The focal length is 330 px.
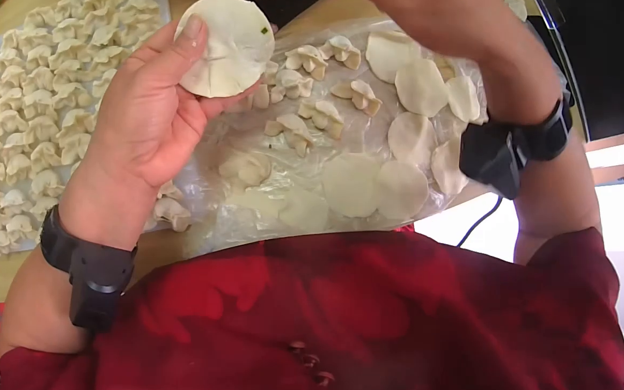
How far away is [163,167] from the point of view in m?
0.200

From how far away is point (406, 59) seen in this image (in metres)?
0.356

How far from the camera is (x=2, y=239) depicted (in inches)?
9.92

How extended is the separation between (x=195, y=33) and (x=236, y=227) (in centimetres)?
17.1

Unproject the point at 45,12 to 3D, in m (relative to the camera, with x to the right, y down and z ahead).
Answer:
(-0.316, -0.221, 0.258)

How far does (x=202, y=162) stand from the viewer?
0.325 m

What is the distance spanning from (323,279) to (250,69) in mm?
155

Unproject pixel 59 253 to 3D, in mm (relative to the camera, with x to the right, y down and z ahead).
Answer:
(-162, 44, 169)

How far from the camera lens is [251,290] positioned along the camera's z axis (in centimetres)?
22.1

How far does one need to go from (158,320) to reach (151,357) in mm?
33

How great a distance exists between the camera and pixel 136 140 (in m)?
0.174

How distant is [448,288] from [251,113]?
25.2 centimetres

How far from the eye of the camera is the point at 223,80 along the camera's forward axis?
215 millimetres

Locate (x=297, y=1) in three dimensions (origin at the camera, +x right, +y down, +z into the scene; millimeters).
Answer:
(-8, -221, 335)

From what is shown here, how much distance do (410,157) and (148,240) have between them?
0.301 m

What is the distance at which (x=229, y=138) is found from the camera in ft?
1.087

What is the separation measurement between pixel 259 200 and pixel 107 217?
171mm

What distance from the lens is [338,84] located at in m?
0.341
